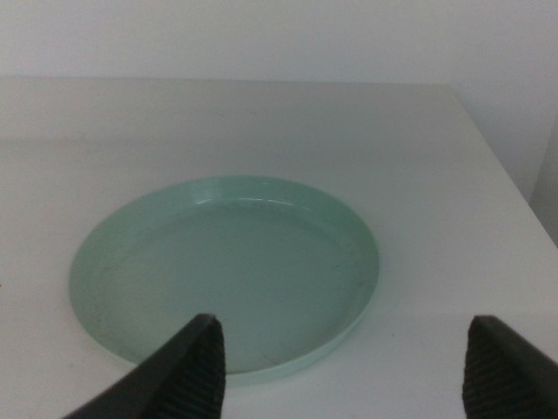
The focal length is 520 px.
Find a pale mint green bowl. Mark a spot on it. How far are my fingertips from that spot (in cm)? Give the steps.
Where the fingertips would meet: at (345, 354), depth ≈ 11.9 cm
Pale mint green bowl: at (242, 248), depth ≈ 36.1 cm
Ahead = object depth - fingertip depth = 36.1 - 11.9 = 24.2 cm
Right of the fingertips ≈ -5.6 cm
Down from the fingertips ≈ -0.7 cm
Total distance = sqrt(ahead^2 + right^2 + down^2) = sqrt(24.2^2 + (-5.6)^2 + (-0.7)^2) = 24.8 cm
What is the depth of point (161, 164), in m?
0.456
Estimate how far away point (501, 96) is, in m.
0.638
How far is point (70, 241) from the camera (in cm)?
36.3
